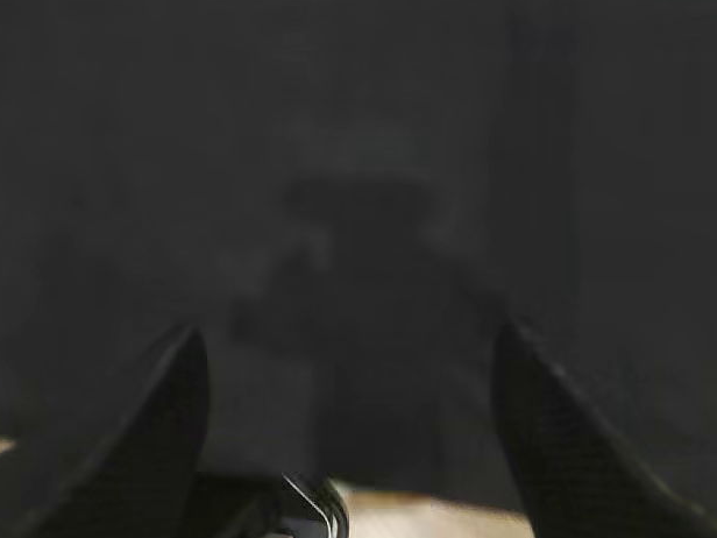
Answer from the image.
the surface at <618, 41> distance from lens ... 30.5 centimeters.
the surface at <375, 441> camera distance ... 26.2 centimeters.
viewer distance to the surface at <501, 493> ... 25.7 centimeters.
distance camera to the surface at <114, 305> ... 28.2 centimeters.
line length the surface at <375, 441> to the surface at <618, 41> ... 24.4 centimeters.
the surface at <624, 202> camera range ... 28.3 centimeters.
